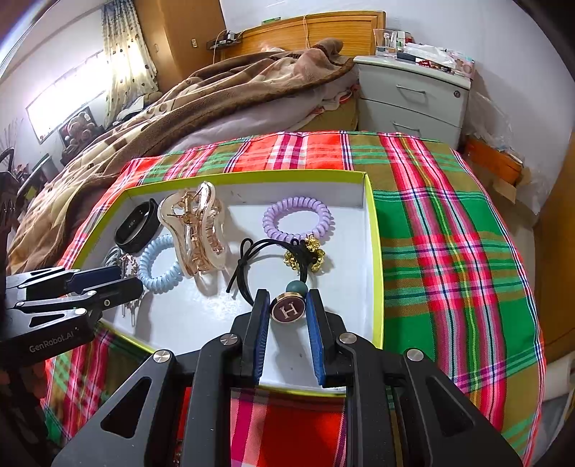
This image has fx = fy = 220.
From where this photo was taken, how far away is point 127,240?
201 millimetres
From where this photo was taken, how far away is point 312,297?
106 millimetres
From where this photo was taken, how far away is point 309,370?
108 millimetres
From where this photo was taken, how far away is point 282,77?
740 millimetres
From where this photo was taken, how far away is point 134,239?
180 millimetres
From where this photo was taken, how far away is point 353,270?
144 millimetres
